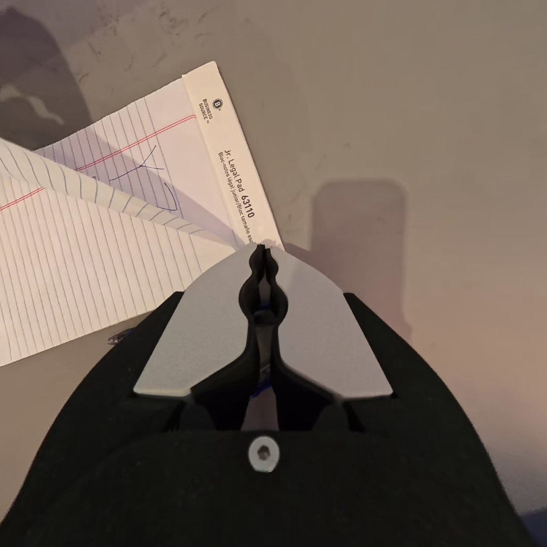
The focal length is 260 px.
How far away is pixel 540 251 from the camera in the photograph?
132 mm

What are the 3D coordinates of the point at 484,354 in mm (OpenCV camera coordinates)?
(104, 40, 135)

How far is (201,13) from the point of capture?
161 millimetres

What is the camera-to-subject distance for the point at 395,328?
0.141m

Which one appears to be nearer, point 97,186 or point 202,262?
point 97,186

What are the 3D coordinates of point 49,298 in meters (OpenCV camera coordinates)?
(-0.148, 0.016, 0.170)

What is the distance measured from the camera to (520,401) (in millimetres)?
132

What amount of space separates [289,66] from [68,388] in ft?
0.789

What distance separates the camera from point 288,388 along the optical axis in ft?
0.232

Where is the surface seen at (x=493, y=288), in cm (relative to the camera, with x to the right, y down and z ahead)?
(10.9, 0.7, 13.5)

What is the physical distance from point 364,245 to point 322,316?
0.074 metres

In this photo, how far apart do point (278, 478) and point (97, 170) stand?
194mm

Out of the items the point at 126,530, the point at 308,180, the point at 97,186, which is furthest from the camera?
the point at 308,180

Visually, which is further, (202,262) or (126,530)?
(202,262)

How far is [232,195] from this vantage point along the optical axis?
154mm

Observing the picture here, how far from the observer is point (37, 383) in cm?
17.0

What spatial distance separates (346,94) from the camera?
0.148m

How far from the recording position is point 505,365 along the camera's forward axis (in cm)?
13.3

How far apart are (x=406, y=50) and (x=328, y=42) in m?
0.043

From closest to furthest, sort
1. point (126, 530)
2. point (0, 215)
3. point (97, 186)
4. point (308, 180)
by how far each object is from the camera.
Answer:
point (126, 530) → point (97, 186) → point (308, 180) → point (0, 215)

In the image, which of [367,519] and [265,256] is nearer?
[367,519]

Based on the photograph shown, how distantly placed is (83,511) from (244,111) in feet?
0.581

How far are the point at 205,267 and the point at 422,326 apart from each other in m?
0.122
